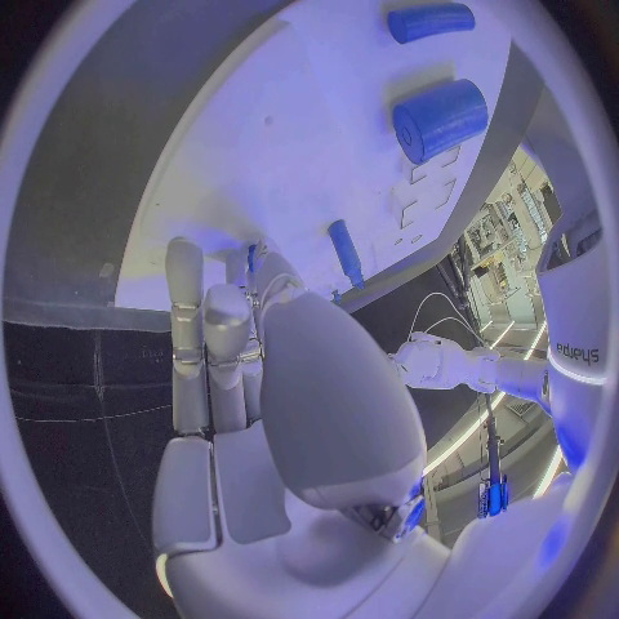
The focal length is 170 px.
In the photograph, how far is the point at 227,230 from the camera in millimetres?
122

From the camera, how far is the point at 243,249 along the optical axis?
14.8cm

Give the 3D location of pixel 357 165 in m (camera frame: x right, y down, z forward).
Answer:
(0.041, -0.087, 0.111)

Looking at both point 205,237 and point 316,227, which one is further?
point 316,227

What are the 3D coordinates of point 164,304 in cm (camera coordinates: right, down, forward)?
(-16.4, -0.3, 16.7)

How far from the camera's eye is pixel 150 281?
0.420 ft

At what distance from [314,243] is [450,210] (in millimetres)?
267

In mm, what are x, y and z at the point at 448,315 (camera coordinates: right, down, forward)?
(674, 25, 645)

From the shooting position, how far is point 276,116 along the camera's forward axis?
0.068 metres

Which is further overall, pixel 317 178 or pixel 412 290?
pixel 412 290

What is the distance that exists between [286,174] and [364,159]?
60 mm

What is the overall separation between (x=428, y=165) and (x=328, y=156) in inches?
3.78

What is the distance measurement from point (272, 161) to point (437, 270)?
86.8cm

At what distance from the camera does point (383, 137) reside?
93mm

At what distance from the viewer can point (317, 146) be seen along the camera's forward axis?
91 millimetres

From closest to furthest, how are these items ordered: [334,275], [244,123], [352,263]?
[244,123], [352,263], [334,275]

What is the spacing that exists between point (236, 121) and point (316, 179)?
6.6cm

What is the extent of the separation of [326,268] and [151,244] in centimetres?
21.5

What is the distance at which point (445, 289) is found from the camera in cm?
64.8

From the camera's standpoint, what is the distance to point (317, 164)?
10.2cm

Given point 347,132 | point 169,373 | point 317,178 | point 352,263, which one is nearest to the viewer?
point 347,132

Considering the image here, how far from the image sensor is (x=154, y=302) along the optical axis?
0.154 meters

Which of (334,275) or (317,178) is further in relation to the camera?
(334,275)
